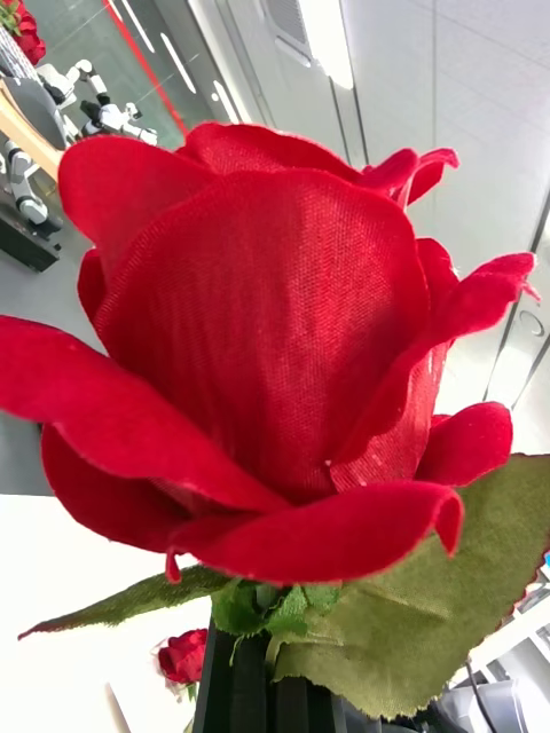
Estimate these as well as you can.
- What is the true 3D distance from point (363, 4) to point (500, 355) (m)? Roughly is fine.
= 2.9
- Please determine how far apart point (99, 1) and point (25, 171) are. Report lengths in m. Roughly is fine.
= 2.0
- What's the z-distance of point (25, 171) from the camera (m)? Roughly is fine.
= 3.0
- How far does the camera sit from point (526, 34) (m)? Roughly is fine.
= 2.0
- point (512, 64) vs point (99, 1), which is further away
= point (99, 1)
